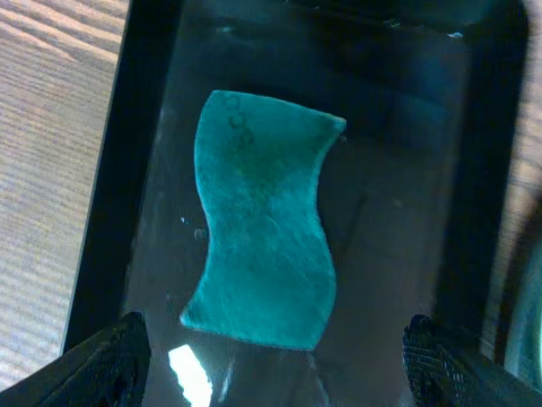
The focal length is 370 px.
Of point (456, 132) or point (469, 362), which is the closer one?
point (469, 362)

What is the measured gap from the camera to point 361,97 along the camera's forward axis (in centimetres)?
20.7

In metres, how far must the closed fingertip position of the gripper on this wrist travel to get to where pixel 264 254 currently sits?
0.080

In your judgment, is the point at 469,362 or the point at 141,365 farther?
the point at 141,365

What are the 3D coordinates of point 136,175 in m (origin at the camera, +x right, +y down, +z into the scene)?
(-0.071, -0.015, 0.195)

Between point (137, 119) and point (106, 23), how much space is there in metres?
0.065

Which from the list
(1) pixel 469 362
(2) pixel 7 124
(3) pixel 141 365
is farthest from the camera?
(2) pixel 7 124

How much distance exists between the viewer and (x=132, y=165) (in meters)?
0.192

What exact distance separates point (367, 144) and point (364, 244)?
56mm

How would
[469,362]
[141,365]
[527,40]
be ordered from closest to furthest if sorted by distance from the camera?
[469,362] < [141,365] < [527,40]

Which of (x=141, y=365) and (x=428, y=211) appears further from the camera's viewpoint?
(x=428, y=211)

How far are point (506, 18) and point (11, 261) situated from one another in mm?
291

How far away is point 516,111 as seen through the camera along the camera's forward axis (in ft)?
0.572

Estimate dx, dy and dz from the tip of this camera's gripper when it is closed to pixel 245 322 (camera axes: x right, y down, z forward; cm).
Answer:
(-1.3, 2.2, 7.7)

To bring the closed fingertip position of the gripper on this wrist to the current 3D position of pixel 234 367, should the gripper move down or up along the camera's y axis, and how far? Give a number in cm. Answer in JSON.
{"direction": "down", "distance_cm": 5.6}

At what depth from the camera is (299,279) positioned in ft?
0.572

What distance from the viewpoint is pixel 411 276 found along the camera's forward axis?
7.97 inches

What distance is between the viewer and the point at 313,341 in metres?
0.173

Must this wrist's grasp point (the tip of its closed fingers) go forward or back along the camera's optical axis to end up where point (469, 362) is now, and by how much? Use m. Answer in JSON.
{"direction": "back", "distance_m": 0.027}

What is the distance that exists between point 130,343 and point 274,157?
109 millimetres

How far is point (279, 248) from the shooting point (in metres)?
0.175

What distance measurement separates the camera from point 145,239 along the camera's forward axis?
202 millimetres

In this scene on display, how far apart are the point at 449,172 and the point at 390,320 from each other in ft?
0.294

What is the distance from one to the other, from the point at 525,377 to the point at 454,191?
0.109 meters

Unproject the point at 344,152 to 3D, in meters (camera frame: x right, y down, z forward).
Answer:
(0.042, -0.029, 0.205)

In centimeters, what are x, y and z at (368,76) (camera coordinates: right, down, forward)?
(5.6, -7.2, 20.7)

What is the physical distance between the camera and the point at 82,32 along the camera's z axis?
20.8 centimetres
